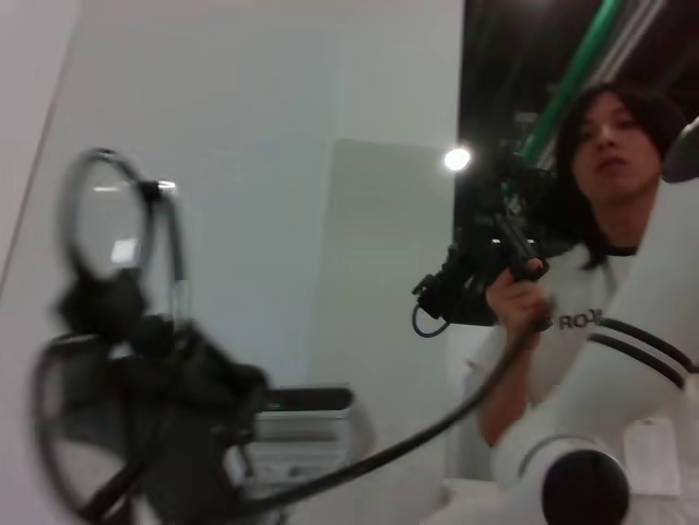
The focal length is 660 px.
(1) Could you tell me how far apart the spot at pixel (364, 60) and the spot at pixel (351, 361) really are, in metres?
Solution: 0.94 m.
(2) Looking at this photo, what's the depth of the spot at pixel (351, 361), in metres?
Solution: 1.69 m.
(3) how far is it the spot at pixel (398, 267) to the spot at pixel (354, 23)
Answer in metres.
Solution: 0.82 m.
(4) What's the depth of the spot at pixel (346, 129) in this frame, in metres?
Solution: 1.95 m.
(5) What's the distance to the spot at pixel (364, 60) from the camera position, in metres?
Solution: 2.04 m.
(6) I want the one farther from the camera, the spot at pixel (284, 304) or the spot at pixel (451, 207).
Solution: The spot at pixel (451, 207).
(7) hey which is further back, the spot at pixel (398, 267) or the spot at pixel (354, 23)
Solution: The spot at pixel (354, 23).
